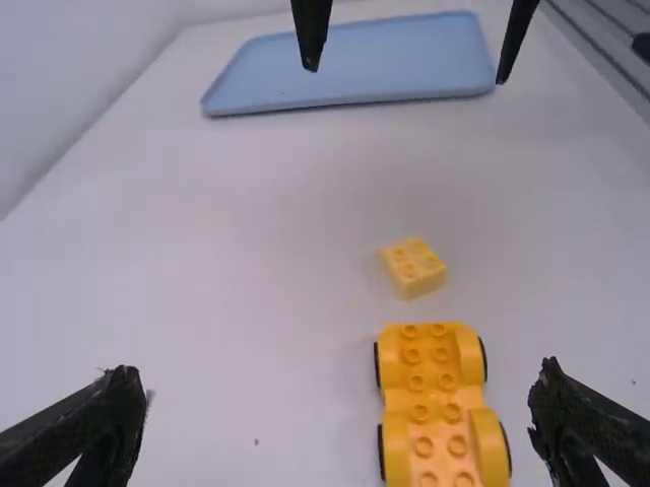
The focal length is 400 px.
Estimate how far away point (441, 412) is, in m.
0.201
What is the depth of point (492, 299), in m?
0.266
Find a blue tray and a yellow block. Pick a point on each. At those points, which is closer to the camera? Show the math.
Blue tray: pixel (407, 61), depth ≈ 53.8 cm
Yellow block: pixel (415, 268), depth ≈ 26.8 cm
Depths: 26.8 < 53.8
Closer: yellow block
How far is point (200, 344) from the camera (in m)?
0.277
